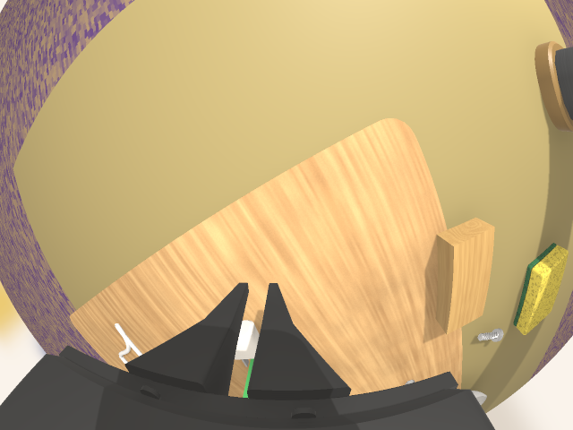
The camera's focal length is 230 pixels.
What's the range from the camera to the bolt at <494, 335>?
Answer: About 144 mm from the camera.
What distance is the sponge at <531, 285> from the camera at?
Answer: Around 125 mm.
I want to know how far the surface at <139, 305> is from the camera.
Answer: Looks like 154 mm.
